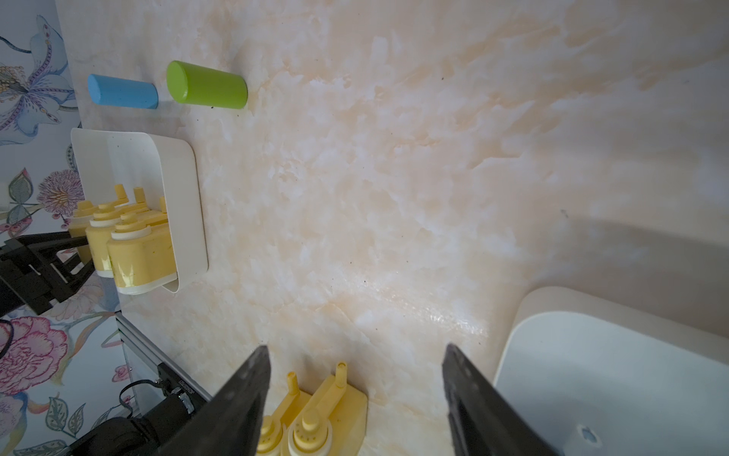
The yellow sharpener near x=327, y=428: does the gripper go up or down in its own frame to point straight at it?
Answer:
For pointing at the yellow sharpener near x=327, y=428, the required vertical shift in gripper coordinates is down.
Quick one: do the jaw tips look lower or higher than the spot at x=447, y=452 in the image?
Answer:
In the image, the jaw tips appear higher than the spot at x=447, y=452.
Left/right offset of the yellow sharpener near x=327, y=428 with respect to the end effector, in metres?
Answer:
From here, 0.024 metres left.
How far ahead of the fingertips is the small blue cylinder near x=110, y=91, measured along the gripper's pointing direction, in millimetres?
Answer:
Still 249 millimetres.
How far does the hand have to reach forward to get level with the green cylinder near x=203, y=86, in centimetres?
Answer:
It's 17.1 centimetres.
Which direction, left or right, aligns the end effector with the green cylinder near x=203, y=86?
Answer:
Left.
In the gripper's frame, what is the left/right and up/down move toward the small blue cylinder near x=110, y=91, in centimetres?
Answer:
It's 27.8 centimetres left and 8.0 centimetres up in the gripper's frame.
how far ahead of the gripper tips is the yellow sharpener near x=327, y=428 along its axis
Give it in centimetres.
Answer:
5.2 centimetres or so.
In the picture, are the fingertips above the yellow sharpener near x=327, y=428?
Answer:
Yes.
